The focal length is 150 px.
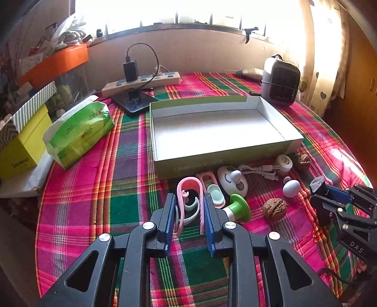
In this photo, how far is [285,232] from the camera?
0.420 ft

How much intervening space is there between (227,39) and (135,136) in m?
0.569

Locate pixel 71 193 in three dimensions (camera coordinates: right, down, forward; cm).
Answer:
(-17.4, 4.8, 15.9)

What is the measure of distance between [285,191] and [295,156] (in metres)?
0.097

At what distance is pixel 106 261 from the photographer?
0.154 ft

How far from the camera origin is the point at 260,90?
0.415 metres

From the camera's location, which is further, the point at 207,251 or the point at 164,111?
the point at 164,111

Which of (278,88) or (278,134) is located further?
(278,88)

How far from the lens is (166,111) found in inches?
10.33

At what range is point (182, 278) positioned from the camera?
10.5 centimetres

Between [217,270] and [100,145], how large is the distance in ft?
0.840

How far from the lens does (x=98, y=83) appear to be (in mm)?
451

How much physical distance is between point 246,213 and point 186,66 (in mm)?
588

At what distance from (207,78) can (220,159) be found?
41.3 cm

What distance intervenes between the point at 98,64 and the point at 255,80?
635 mm

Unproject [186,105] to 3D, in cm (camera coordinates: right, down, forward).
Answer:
(-0.3, -10.6, 26.4)

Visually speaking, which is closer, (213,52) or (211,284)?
(211,284)

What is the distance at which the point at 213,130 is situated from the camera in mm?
245

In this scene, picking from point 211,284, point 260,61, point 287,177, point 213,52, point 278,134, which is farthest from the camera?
point 260,61

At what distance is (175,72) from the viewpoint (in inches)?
16.71

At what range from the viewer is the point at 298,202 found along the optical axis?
0.497 ft

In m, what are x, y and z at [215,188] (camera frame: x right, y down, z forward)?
(0.028, 0.029, 0.147)

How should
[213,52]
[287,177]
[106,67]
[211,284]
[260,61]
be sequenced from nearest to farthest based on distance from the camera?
[211,284]
[287,177]
[106,67]
[213,52]
[260,61]
